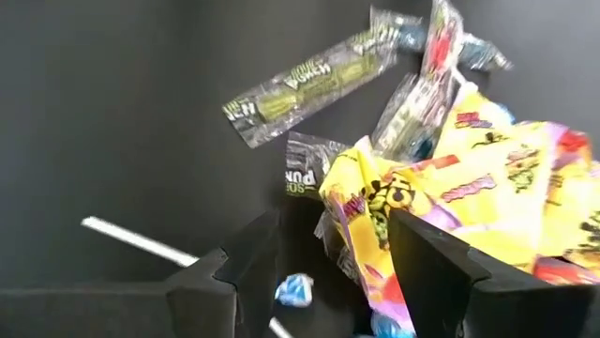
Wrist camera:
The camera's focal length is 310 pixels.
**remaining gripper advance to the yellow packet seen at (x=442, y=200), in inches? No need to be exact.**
Approximately 1 in.

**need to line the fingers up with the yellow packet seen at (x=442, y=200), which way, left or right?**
The yellow packet seen at (x=442, y=200)? right.

